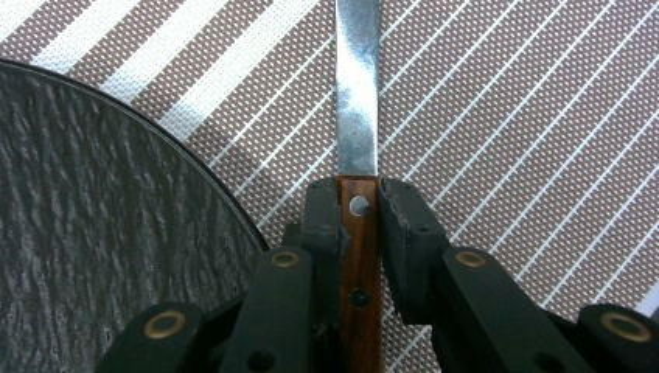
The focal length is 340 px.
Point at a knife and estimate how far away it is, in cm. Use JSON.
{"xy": [364, 19], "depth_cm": 9.4}
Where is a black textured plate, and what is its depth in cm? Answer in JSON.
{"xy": [129, 235], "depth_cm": 9.6}
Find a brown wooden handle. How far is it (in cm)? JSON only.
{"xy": [359, 264], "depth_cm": 8.9}
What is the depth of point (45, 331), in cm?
9.8
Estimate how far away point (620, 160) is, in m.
0.117
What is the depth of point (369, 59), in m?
0.094
